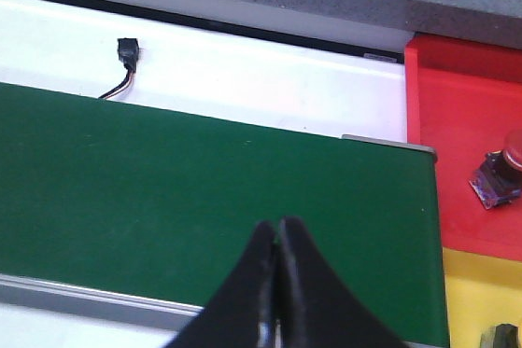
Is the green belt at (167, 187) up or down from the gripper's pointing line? down
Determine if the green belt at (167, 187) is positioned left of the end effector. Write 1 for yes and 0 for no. 1
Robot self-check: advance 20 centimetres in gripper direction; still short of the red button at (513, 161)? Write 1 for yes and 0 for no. 1
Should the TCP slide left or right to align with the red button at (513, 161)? right
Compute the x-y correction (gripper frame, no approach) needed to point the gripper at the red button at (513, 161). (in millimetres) 188 millimetres right, 85 millimetres down
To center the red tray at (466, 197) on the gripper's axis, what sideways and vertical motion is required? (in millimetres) 173 millimetres right, 139 millimetres down
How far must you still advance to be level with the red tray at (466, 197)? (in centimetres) 28.5 centimetres
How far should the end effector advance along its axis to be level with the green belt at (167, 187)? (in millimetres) 201 millimetres
